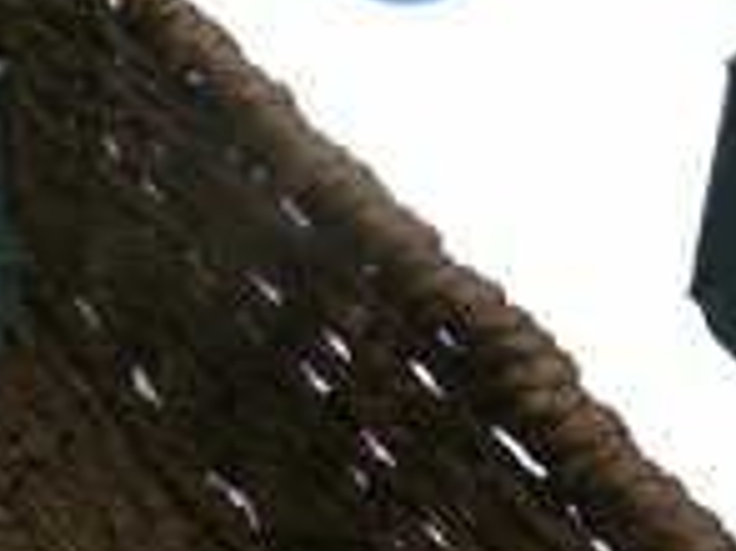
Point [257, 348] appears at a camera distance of 7.0 in.
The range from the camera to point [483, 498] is 5.9 in.
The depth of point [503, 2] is 13.4 in.
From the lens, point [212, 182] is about 6.2 in away.
